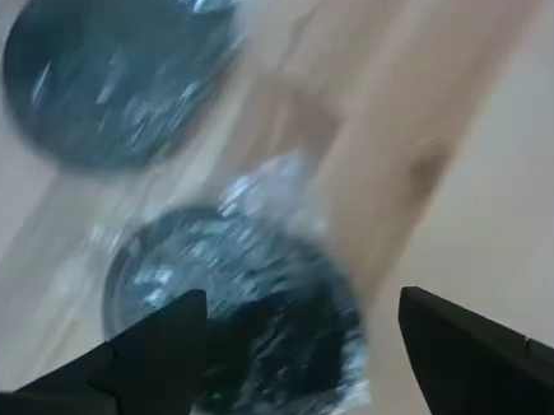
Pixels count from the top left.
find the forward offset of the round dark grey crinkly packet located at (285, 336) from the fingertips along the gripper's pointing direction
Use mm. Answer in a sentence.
Depth-wise, along the approach, the round dark grey crinkly packet located at (285, 336) lies in front of the fingers by 36 mm.
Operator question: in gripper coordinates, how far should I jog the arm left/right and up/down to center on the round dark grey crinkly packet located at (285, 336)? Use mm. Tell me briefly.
Move 4 mm left and 37 mm down.
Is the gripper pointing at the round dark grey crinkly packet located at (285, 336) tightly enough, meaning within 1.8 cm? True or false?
false
